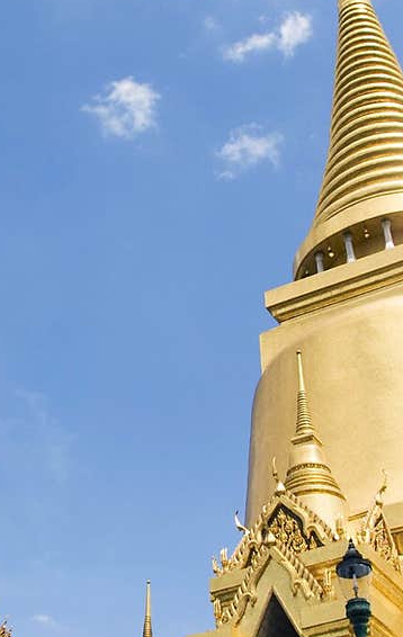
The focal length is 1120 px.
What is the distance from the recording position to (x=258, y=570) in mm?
13135

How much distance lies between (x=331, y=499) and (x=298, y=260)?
8802 millimetres

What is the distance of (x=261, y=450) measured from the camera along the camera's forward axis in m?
19.5

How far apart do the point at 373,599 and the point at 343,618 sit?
0.55 metres

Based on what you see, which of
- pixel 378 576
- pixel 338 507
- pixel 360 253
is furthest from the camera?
pixel 360 253

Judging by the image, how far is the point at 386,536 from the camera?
14.5 metres

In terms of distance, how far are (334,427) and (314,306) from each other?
412 cm

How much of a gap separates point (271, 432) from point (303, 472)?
3.66m

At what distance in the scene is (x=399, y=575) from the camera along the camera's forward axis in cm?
1355

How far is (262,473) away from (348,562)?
9167 millimetres

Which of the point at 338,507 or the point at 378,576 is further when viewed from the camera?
the point at 338,507

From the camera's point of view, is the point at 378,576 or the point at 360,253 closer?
the point at 378,576

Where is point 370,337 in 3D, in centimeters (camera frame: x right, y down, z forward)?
(279, 32, 1861)

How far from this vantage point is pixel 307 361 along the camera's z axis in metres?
19.1

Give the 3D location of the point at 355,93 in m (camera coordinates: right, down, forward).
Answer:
(3.46, -5.05, 25.90)

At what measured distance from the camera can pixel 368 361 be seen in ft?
60.0

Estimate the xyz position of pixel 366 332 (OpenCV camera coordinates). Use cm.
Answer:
(273, 25, 1873)

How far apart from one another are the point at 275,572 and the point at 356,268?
9217 mm

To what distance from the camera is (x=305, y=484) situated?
611 inches

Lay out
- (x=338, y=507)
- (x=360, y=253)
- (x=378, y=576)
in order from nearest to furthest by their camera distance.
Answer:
(x=378, y=576) < (x=338, y=507) < (x=360, y=253)

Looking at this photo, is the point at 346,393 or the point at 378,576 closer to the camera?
the point at 378,576

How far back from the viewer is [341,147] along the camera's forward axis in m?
24.8

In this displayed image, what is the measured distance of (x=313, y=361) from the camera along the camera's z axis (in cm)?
1906
